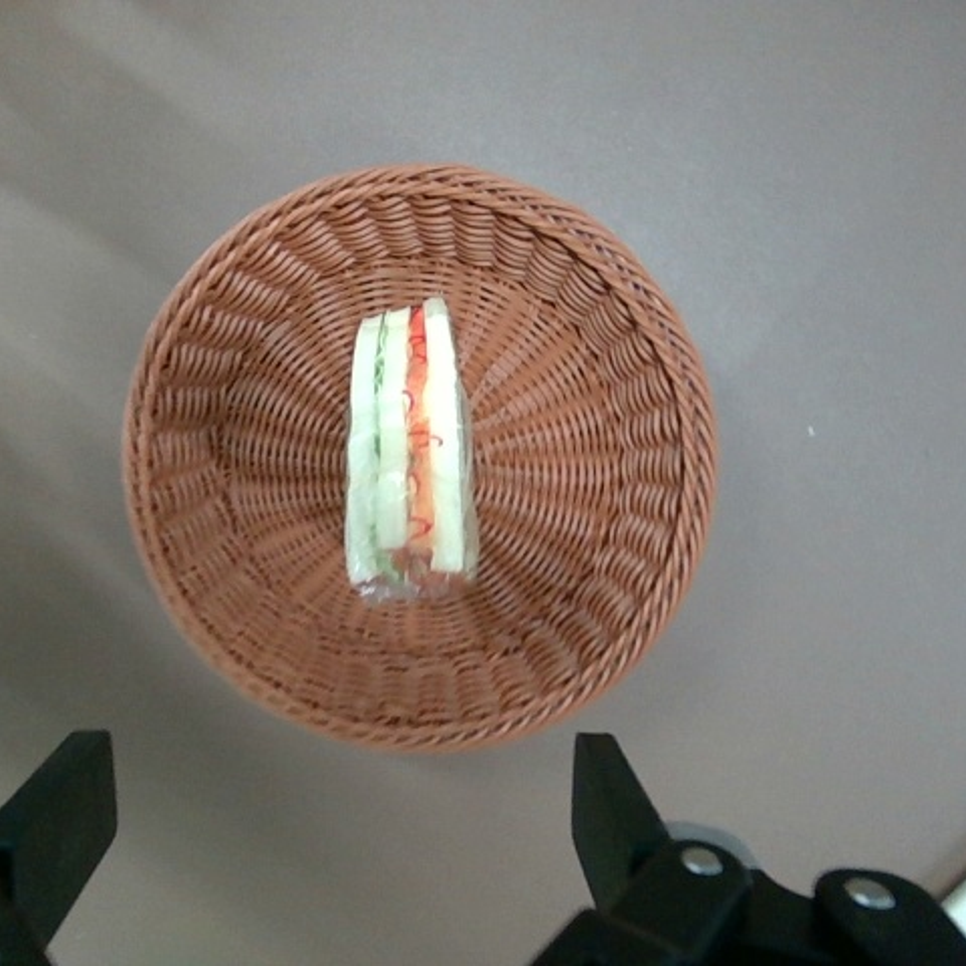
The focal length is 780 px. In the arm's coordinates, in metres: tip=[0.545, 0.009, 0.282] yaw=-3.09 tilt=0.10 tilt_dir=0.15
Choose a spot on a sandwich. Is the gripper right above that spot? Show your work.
Sandwich: pixel (409, 447)
Where the gripper would land: (414, 554)
Gap right in the image ≈ -0.005 m
Gap up in the image ≈ 0.040 m
Image right, in the arm's axes = (cos(yaw), sin(yaw)) = (cos(-3.09), sin(-3.09)) = (-0.999, -0.052)
Image up, in the arm's axes = (-sin(yaw), cos(yaw)) = (0.052, -0.999)
Move = gap right × image right + gap up × image up = -0.005 × (-0.999, -0.052) + 0.040 × (0.052, -0.999) = (0.007, -0.040) m
Goal = tip + move = (0.545, 0.009) + (0.007, -0.040) = (0.552, -0.031) m
Distance to move = √(0.007² + (-0.040)²) = 0.041 m
Lined up (within 0.02 m)? 0.041 ≥ 0.02, so no
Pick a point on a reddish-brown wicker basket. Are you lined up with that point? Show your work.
Reddish-brown wicker basket: pixel (216, 606)
Where the gripper would land: (414, 554)
Gap right in the image ≈ -0.116 m
Gap up in the image ≈ -0.053 m
Image right, in the arm's axes = (cos(yaw), sin(yaw)) = (cos(-3.09), sin(-3.09)) = (-0.999, -0.052)
Image up, in the arm's axes = (-sin(yaw), cos(yaw)) = (0.052, -0.999)
Move = gap right × image right + gap up × image up = -0.116 × (-0.999, -0.052) + (-0.053) × (0.052, -0.999) = (0.113, 0.059) m
Goal = tip + move = (0.545, 0.009) + (0.113, 0.059) = (0.658, 0.068) m
Distance to move = √(0.113² + 0.059²) = 0.127 m
Lined up (within 0.02 m)? 0.127 ≥ 0.02, so no
